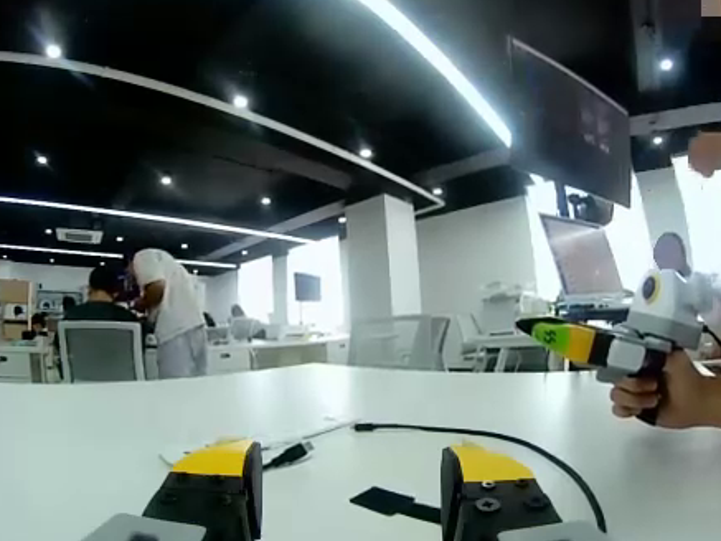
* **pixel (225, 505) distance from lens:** 6.4 cm.
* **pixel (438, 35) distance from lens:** 207.6 cm.
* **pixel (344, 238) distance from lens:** 573.0 cm.
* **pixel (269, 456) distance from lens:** 34.7 cm.
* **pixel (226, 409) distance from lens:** 54.6 cm.
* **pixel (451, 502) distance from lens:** 8.2 cm.
